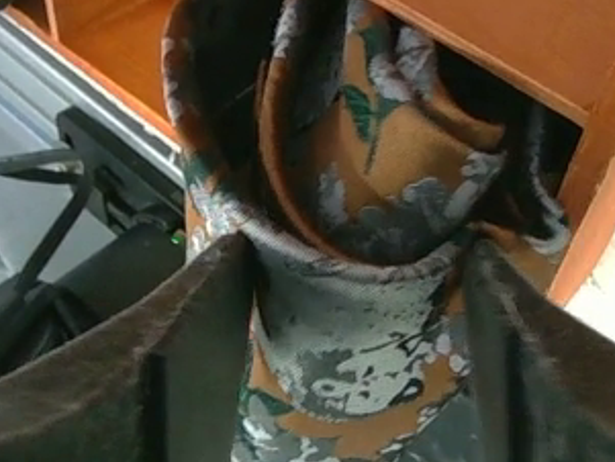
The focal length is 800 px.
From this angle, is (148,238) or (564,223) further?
(148,238)

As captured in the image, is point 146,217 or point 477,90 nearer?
point 477,90

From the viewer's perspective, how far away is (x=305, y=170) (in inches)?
5.67

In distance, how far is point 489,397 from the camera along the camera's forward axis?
0.412ft

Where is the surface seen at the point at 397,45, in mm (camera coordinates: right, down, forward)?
(17, -34, 147)

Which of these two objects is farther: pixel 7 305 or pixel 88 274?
pixel 88 274

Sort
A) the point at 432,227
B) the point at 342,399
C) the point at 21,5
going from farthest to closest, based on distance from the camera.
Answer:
the point at 21,5, the point at 342,399, the point at 432,227

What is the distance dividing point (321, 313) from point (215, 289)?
0.026m

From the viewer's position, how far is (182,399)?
10.6 cm

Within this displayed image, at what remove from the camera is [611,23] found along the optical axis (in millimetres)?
145

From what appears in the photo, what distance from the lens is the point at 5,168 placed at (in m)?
0.383

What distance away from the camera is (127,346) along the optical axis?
3.86 inches

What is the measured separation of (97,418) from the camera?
0.257ft

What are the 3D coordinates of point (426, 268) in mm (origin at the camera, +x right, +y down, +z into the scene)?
(20, 6, 133)

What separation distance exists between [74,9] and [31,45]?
0.169 metres

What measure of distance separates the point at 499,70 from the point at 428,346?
0.173 ft

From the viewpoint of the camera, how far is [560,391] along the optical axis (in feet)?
0.255

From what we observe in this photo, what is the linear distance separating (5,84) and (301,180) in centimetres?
37.2

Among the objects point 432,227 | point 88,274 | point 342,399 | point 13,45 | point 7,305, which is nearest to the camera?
point 432,227

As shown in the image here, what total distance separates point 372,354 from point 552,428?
2.92 inches

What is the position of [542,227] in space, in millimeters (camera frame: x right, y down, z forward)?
(42, 0, 139)

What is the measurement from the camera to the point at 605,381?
8.0 cm

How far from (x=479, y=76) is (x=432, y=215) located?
33 millimetres
